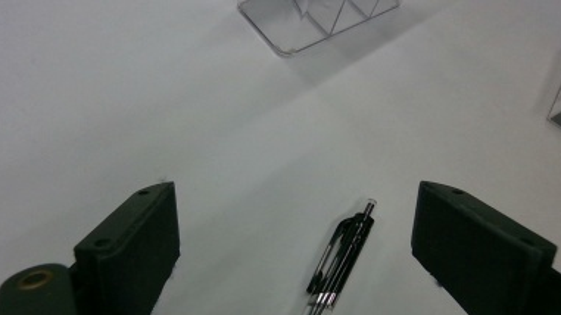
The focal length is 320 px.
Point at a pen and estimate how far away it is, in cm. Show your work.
Position in the image: (333, 277)
Edge pixels: (315, 270), (343, 283)
Span in the image = sqrt((343 - 315)**2 + (283 - 270)**2) = 31 px
True span ~ 1.5 cm
Depth = focal length * true span / span in the image = 320 * 1.5 / 31 = 15.5 cm
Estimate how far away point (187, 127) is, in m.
0.183
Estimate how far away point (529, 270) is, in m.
0.065
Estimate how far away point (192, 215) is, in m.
0.162
